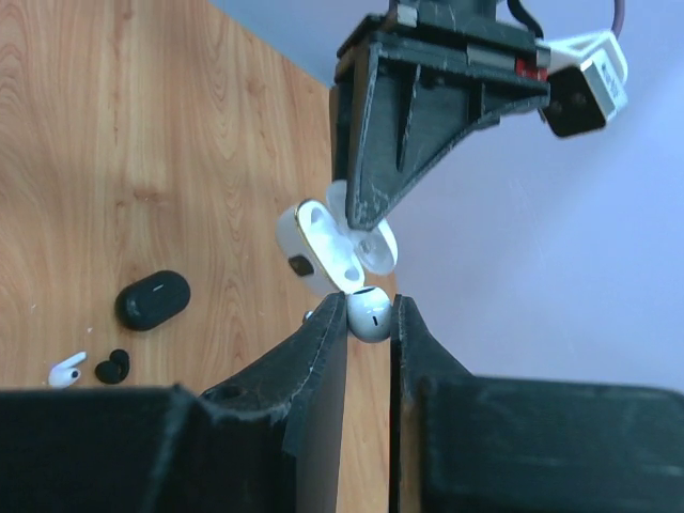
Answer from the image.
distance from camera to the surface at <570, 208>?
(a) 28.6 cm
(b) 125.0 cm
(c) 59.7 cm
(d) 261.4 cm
(c)

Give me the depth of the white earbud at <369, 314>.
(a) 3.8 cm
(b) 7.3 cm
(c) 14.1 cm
(c)

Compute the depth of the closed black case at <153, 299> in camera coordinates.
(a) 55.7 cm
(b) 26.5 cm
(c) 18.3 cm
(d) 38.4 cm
(d)

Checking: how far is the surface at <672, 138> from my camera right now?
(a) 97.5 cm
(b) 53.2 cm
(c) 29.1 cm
(b)

